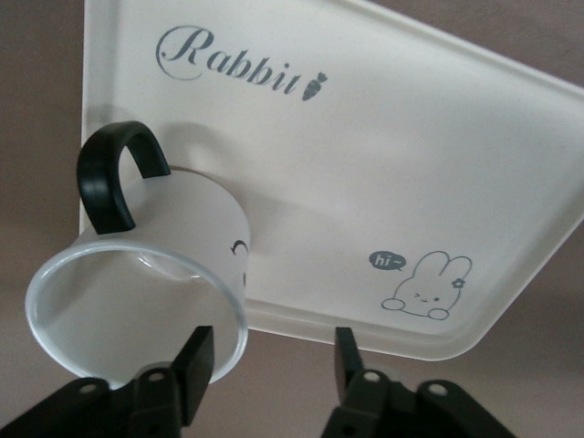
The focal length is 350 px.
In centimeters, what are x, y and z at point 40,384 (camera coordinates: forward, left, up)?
(30.6, 22.2, -14.1)

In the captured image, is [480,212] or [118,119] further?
[480,212]

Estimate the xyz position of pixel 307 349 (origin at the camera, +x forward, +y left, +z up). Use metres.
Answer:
(0.298, -0.010, -0.107)

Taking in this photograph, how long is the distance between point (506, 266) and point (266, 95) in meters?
0.211

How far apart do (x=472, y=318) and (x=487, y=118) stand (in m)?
0.165

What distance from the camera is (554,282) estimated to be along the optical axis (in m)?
0.270

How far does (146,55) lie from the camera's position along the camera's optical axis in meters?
0.177

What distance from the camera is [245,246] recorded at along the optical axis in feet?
0.649

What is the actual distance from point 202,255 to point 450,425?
0.103 m

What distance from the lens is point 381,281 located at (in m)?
0.262

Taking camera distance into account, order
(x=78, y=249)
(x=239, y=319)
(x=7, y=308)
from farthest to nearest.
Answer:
(x=7, y=308), (x=239, y=319), (x=78, y=249)

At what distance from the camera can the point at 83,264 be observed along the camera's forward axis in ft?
0.564

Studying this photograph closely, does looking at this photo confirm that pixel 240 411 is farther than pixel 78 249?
Yes

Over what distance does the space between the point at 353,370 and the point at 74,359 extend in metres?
0.135

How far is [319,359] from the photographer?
0.306m

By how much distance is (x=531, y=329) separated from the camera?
0.297 m

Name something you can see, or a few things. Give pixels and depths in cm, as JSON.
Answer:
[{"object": "cup", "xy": [156, 265], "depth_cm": 23.4}]

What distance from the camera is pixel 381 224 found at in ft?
0.774
